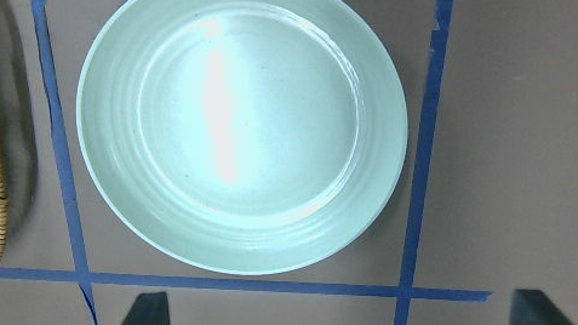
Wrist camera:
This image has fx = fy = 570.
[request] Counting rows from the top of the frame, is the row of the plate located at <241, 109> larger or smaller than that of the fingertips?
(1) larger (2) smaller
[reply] 2
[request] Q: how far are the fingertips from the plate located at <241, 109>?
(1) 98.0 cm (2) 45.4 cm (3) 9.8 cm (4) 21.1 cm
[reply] 4
